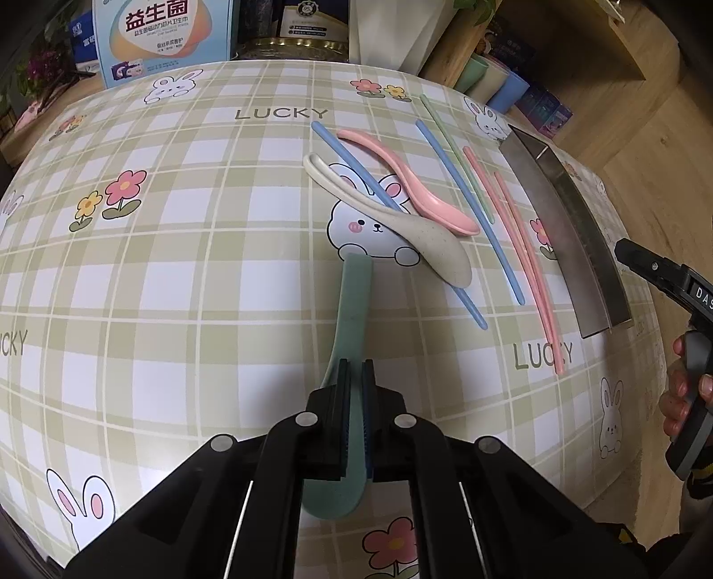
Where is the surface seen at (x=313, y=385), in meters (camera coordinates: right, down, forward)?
(-0.021, 0.047, 0.138)

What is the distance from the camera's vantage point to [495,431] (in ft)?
0.494

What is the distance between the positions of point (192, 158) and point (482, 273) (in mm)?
252

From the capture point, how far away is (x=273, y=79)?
0.813ft

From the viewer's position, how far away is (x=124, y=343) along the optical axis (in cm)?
11.6

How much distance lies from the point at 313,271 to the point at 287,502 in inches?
5.16

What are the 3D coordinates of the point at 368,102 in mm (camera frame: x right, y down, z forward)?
(17, -227, 262)

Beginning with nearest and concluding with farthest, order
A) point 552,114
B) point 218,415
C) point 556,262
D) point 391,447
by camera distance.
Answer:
point 391,447, point 218,415, point 556,262, point 552,114

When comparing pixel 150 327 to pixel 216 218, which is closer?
pixel 150 327

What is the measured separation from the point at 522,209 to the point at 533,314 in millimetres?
129

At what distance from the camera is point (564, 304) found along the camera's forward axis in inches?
8.49

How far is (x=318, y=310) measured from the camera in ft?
0.506

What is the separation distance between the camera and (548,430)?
0.523 ft

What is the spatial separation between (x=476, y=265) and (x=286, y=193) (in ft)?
0.501

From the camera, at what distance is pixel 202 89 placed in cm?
21.7

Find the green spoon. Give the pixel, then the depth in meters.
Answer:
(352, 303), 0.148 meters

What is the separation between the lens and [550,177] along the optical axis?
0.975 feet

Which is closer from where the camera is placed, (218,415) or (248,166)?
(218,415)
